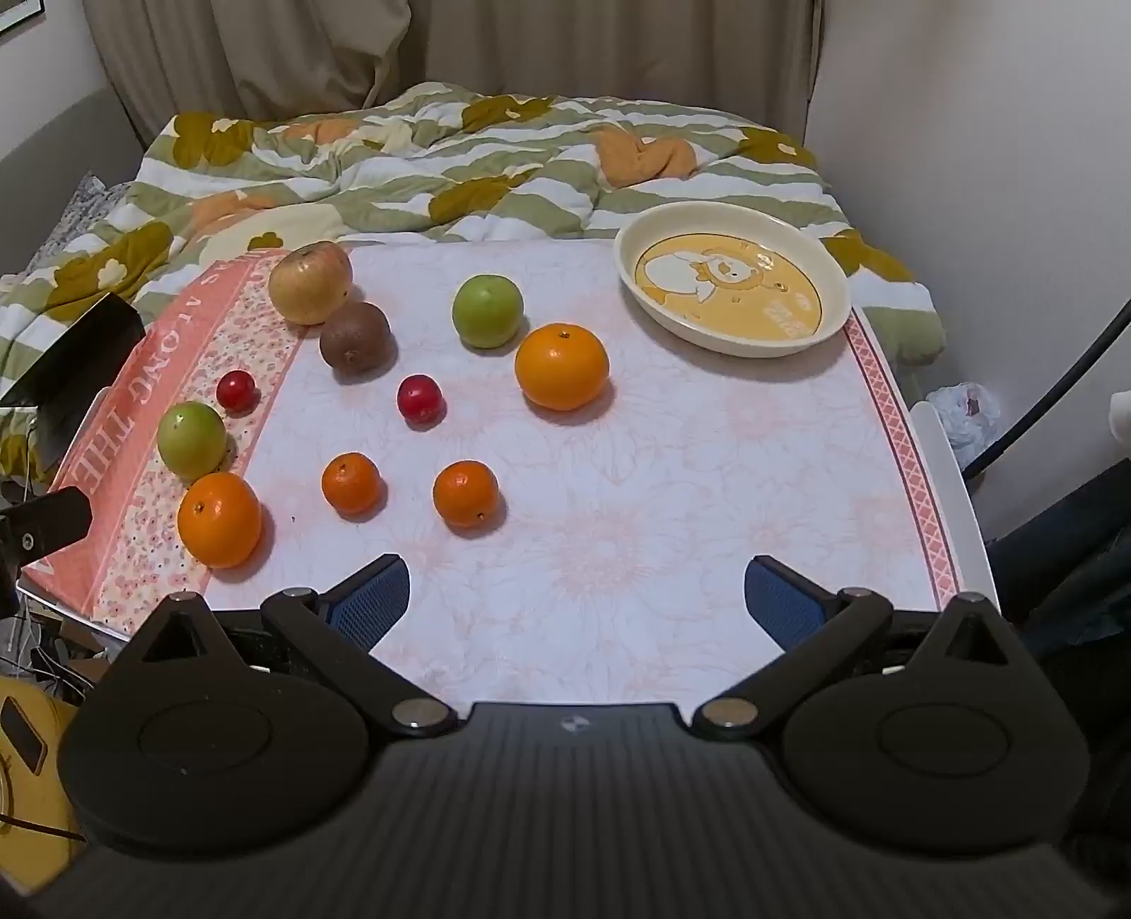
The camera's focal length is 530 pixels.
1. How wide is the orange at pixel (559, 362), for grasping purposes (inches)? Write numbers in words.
Two inches.
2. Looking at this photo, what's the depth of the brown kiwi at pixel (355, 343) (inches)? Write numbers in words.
Fourteen inches.
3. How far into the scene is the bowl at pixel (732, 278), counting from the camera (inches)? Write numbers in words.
Seventeen inches.
